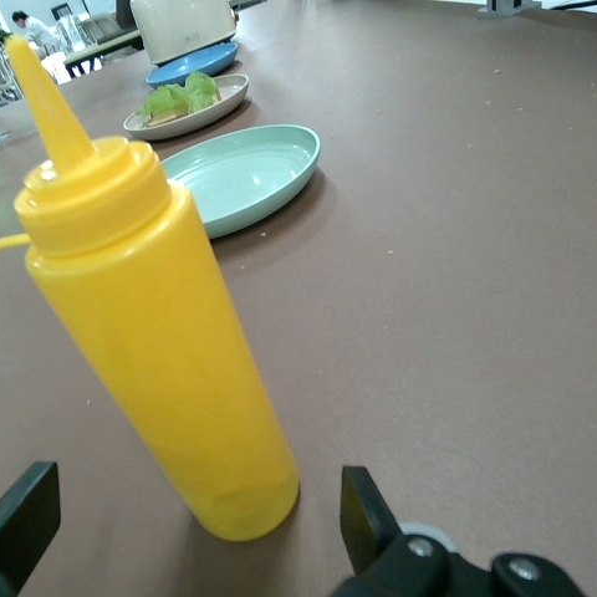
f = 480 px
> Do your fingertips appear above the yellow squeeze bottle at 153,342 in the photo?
No
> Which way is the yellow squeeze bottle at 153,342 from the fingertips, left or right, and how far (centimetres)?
Left: 1.1 cm
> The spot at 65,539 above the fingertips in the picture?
No
